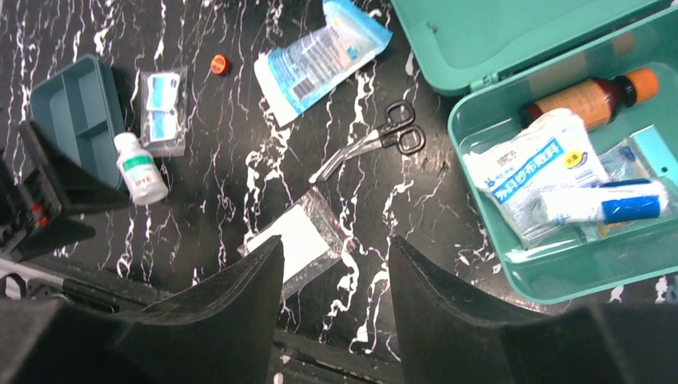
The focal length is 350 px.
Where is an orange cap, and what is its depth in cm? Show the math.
Pixel: (641, 76)
Edge pixels: (637, 69), (650, 98)
Span in pixels = √((650 - 637)² + (98 - 69)²) = 32 px
True span ≈ 2.7 cm
Distance from the camera = focal length · true span / span in pixels = 350 · 2.7 / 32 = 29.5 cm
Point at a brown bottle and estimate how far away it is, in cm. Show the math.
Pixel: (596, 98)
Edge pixels: (582, 82), (599, 125)
Span in pixels = √((599 - 582)² + (125 - 82)²) = 46 px
True span ≈ 4.1 cm
Distance from the camera = focal length · true span / span in pixels = 350 · 4.1 / 46 = 31.2 cm
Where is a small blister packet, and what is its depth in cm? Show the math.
Pixel: (163, 84)
Edge pixels: (163, 156), (164, 71)
Span in pixels = √((164 - 163)² + (156 - 71)²) = 85 px
True span ≈ 12.1 cm
Distance from the camera = focal length · true span / span in pixels = 350 · 12.1 / 85 = 49.8 cm
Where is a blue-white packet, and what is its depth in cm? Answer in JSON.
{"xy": [302, 70], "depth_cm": 40.5}
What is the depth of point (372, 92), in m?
0.405
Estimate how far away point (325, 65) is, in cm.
39.7
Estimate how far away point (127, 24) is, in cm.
52.9
